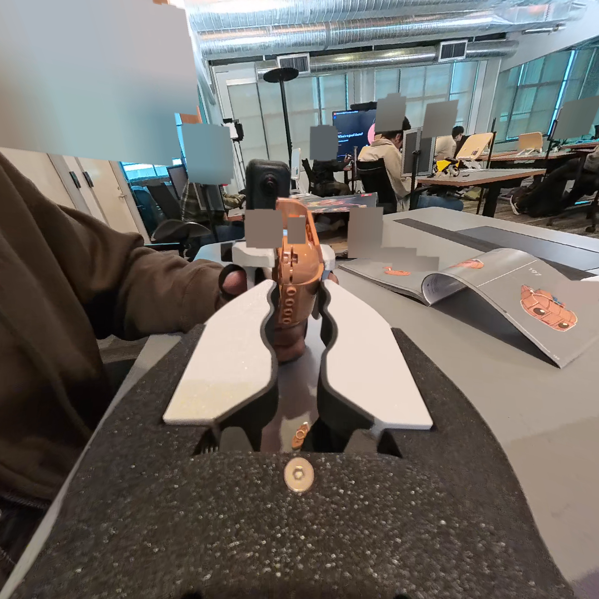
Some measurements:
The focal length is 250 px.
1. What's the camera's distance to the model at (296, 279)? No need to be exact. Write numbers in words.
Thirteen centimetres
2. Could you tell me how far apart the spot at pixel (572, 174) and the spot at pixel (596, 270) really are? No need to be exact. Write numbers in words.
Three hundred seventy-seven centimetres
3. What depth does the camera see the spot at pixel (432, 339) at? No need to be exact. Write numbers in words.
Twenty-seven centimetres
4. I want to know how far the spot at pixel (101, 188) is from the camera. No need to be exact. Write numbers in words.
Two hundred ninety-eight centimetres
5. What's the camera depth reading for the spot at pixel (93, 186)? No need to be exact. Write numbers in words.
Two hundred eighty-three centimetres
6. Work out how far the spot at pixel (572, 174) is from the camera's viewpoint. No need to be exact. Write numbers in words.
Two hundred seventy-six centimetres
